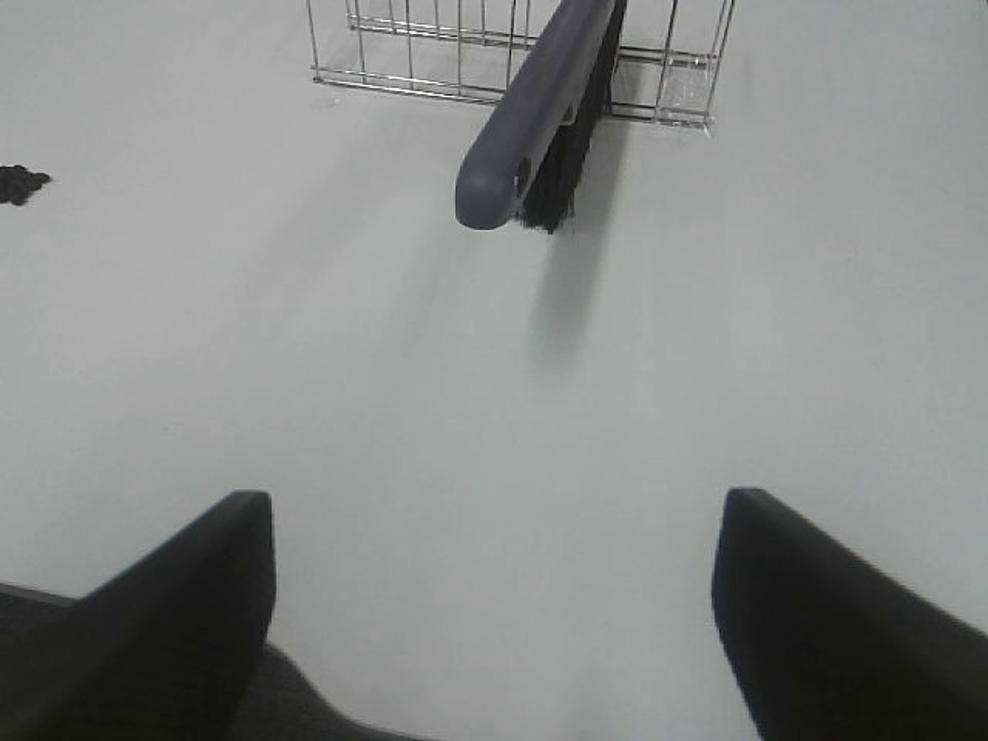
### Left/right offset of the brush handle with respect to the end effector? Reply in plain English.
The left/right displacement of the brush handle relative to the tool tip is 0.029 m to the right.

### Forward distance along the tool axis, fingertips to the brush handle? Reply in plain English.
In the pointing direction, the distance still to close between the jaws and the brush handle is 0.283 m.

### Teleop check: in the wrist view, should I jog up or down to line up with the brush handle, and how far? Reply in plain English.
The gripper's vertical error to the brush handle, expressed in its own frame, is 0.051 m up.

